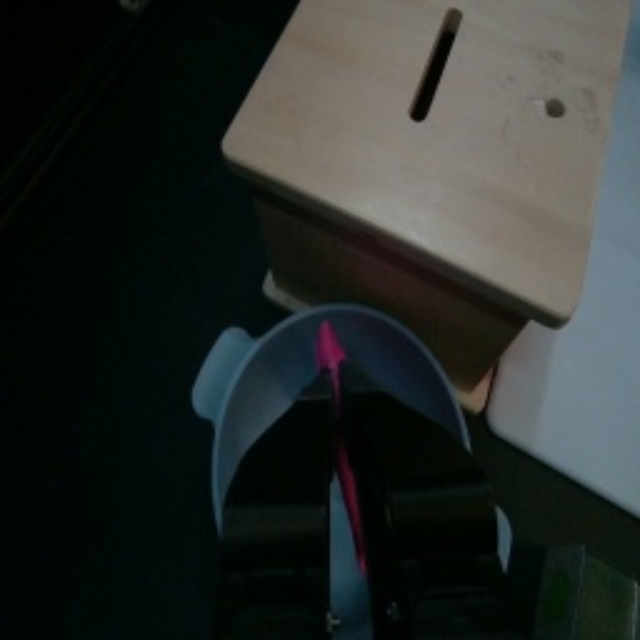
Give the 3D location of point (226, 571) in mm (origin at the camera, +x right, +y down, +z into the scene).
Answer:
(-17, 34, 70)

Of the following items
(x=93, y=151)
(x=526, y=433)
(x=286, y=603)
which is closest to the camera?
(x=286, y=603)

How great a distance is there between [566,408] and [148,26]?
427 mm

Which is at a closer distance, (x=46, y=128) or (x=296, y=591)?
(x=296, y=591)

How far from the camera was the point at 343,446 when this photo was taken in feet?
0.385

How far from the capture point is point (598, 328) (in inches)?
9.85

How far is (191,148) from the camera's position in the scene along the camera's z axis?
12.78 inches

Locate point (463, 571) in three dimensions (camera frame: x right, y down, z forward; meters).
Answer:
(0.026, 0.034, 0.069)

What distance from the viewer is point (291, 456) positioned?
85mm

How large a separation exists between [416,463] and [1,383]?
1.021 ft

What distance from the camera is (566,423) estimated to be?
234 mm

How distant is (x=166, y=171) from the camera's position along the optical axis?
1.048ft

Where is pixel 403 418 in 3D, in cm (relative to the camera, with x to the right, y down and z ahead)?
(2.1, 1.8, 9.7)

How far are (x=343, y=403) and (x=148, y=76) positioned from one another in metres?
0.344

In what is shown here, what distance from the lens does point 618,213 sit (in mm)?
273

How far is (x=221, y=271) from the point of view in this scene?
0.288m

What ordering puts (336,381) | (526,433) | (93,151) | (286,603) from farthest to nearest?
(93,151) > (526,433) > (336,381) > (286,603)

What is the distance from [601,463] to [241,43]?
0.373m

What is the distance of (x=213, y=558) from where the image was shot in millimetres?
230

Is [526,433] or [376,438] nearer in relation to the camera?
[376,438]
